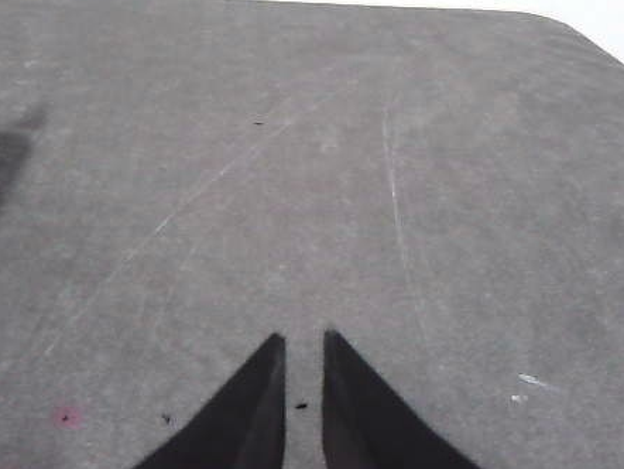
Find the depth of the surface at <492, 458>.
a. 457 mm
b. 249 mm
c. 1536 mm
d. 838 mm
b

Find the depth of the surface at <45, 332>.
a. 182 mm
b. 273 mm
b

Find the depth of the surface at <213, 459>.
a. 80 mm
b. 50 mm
a

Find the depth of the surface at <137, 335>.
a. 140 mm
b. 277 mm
b

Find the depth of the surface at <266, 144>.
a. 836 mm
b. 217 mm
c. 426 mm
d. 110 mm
c

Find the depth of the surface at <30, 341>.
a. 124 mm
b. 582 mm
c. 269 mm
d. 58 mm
c

